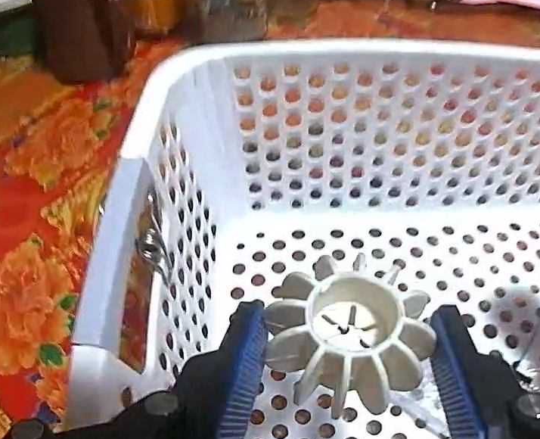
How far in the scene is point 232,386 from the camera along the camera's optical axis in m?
0.086

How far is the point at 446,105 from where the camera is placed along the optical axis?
8.72 inches

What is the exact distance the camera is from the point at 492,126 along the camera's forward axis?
0.749 ft

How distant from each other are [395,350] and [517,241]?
20.2cm

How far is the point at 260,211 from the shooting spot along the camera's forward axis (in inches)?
11.09

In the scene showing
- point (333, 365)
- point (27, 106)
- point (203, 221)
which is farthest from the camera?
point (27, 106)

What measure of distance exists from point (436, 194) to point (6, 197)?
12.42 inches

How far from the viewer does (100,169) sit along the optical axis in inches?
13.24

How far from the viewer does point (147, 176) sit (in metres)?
0.169

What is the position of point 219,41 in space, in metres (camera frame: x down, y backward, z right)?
(-0.157, -0.397, -0.049)

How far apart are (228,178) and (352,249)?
0.082 metres

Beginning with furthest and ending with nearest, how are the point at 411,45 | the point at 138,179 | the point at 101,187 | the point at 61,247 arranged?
the point at 101,187 → the point at 61,247 → the point at 411,45 → the point at 138,179

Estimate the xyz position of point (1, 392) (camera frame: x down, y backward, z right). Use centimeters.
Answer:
(10.6, -24.2, -17.0)

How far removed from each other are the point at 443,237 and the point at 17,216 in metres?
0.300

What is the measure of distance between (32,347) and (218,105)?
0.614 ft

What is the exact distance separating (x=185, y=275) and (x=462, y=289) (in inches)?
5.91

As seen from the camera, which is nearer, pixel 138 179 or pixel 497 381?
pixel 497 381

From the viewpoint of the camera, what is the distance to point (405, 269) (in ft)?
0.841

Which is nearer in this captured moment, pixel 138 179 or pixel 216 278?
pixel 138 179

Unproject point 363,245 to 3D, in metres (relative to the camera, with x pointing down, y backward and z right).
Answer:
(0.015, -0.271, 0.055)

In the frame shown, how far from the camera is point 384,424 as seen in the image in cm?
20.8

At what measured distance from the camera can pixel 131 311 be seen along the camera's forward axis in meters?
0.153

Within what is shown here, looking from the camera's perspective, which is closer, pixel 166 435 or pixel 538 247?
pixel 166 435
